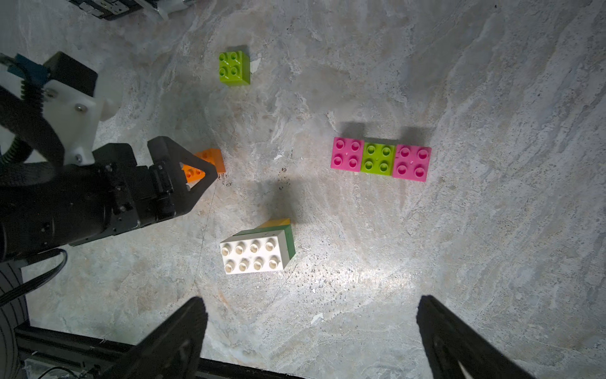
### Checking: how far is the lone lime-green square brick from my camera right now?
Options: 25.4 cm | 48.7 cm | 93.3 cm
25.4 cm

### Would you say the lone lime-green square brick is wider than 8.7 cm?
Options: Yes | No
No

